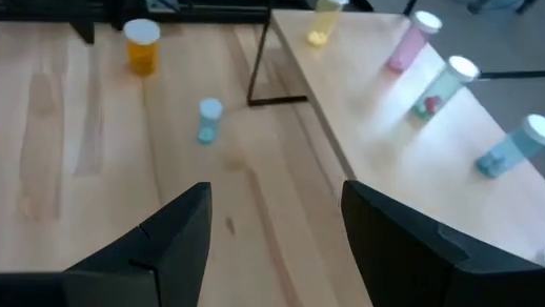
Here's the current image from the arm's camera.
Input: So is the yellow bottle at <142, 46> further from the camera than 0.21 metres, would you say?
A: Yes B: No
Output: A
Input: So is the surface at <489, 233> further from the camera than 0.35 metres, would you say?
A: Yes B: No
Output: B
Input: So is the surface at <190, 96> further from the camera than 0.22 metres, would you say?
A: No B: Yes
Output: B
Input: So is the surface at <465, 25> further from the camera than 6 metres, would you say?
A: Yes B: No
Output: B
Input: So is the surface at <238, 240> further from the camera than 0.2 metres, would you say?
A: No B: Yes
Output: B
Input: So is the surface at <87, 33> further from the camera than 0.16 metres, would you say?
A: No B: Yes
Output: B
Input: Depth reading at the surface at <20, 165>?
A: 0.223 metres B: 0.357 metres
Output: B
